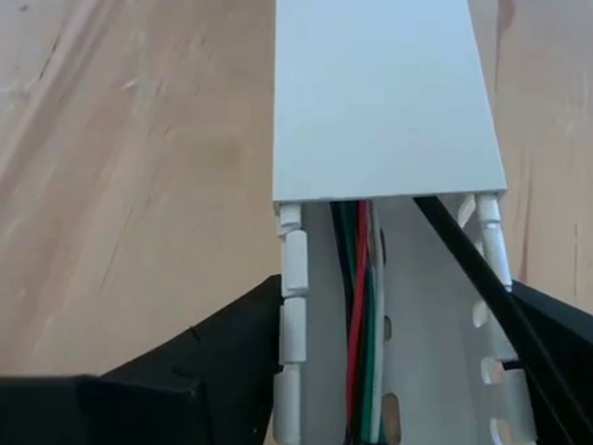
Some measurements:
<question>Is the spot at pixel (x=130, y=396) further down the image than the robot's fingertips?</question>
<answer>Yes.</answer>
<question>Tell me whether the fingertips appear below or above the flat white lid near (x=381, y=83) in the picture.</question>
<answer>Below.</answer>
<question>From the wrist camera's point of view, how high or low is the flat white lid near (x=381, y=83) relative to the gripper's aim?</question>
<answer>Up: 5.1 cm.</answer>
